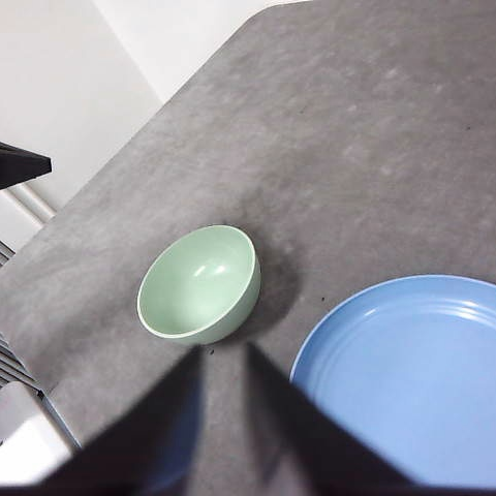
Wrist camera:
Prompt: After the wrist spins the camera 180 degrees about its viewing axis, where does the blue plate located at (426, 364) appear, left or right?
Response: left

Prompt: If the blue plate located at (426, 364) were nudged toward the picture's centre line, which way would it travel, left or right?
Response: left

